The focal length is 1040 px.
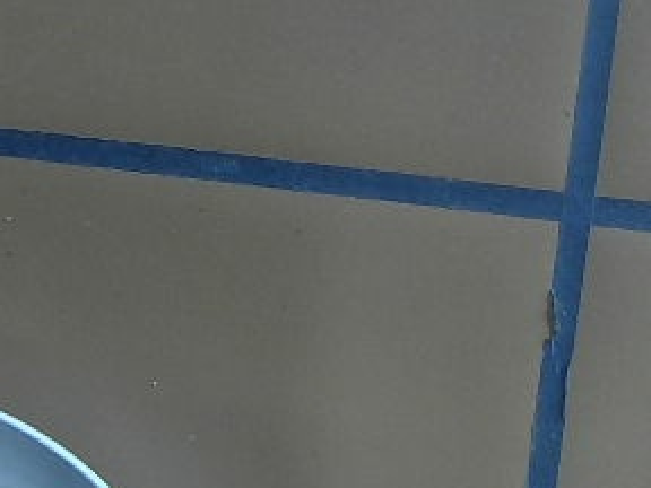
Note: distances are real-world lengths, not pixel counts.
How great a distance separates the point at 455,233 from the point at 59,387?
14.7 cm

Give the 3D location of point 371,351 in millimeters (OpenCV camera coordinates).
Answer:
(16, 37, 357)

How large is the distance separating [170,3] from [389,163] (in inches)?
3.67

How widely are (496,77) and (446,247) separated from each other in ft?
0.196

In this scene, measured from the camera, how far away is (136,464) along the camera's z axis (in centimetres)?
36.3

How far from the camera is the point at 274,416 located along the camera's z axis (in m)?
0.359

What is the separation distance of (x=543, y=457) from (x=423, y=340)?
0.057 metres

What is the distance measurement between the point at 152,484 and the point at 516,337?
136 mm

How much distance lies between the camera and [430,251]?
35.5 centimetres

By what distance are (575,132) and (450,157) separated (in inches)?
1.67

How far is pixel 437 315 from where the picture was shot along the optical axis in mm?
355

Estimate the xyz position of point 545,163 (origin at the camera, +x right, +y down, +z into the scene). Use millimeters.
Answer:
(75, -27, 352)

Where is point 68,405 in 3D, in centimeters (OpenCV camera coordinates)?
(-8.9, 5.6, 36.5)

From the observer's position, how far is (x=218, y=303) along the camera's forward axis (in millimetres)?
361

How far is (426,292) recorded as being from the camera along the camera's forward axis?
0.355 m

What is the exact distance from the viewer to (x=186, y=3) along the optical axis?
0.361m

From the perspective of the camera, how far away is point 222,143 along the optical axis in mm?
360

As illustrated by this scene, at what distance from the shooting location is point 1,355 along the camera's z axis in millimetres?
367
